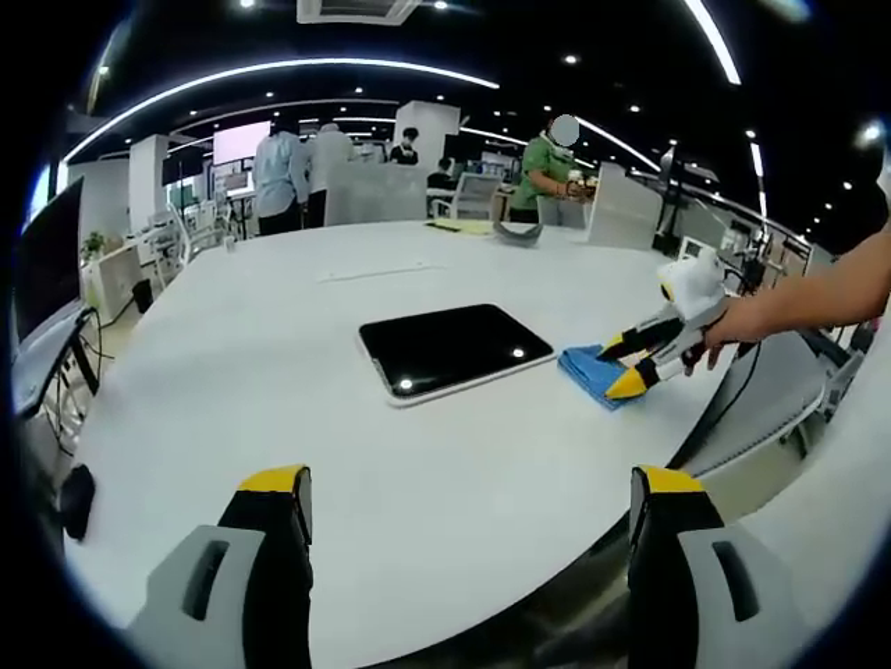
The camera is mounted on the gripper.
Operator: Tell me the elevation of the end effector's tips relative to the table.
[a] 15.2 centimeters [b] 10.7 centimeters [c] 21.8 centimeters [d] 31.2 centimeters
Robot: b
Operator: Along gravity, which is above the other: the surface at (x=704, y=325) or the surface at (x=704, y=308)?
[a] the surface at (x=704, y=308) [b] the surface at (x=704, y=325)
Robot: a
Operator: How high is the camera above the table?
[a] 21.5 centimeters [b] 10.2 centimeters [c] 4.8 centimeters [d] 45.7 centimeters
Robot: a
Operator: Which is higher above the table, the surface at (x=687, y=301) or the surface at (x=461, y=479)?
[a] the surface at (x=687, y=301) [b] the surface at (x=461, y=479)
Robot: a
